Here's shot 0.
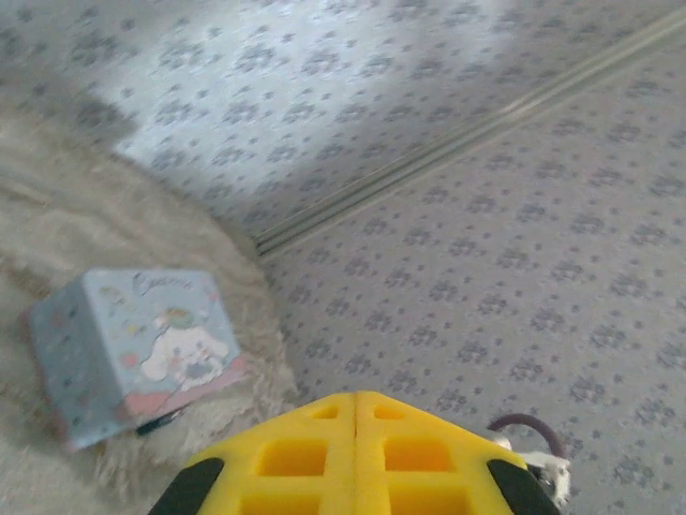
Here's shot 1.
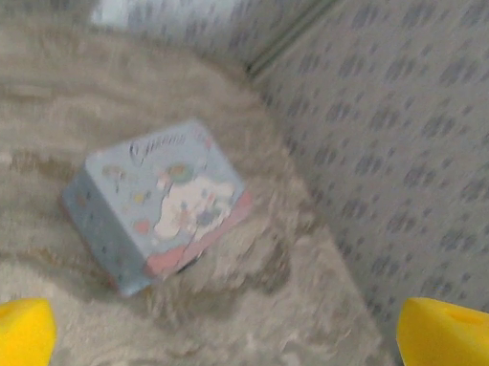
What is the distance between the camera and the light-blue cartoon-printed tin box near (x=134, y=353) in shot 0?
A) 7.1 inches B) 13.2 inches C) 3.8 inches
B) 13.2 inches
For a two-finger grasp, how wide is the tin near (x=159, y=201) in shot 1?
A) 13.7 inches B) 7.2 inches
B) 7.2 inches
